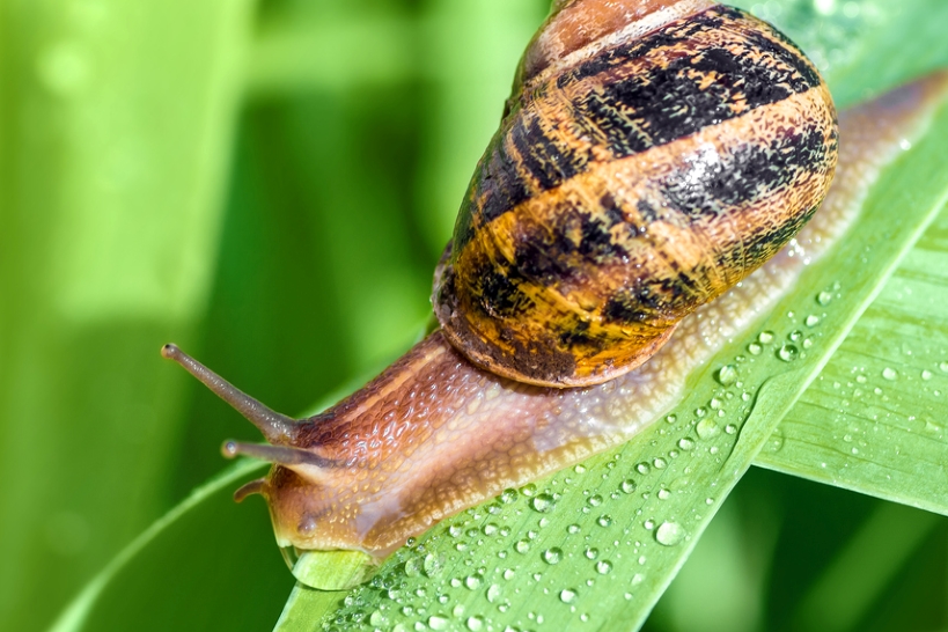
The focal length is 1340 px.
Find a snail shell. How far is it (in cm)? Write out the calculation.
Location: (630, 176)
Opposite edges: (487, 367), (746, 14)
Size in the image = √((746 − 487)² + (367 − 14)²) = 438 px
Actual size ≈ 2.9 cm
Distance = focal length × actual size / size in the image = 1340 × 2.9 / 438 = 8.9 cm
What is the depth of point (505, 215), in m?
0.089
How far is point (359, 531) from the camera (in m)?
0.083
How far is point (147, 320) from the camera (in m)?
0.098
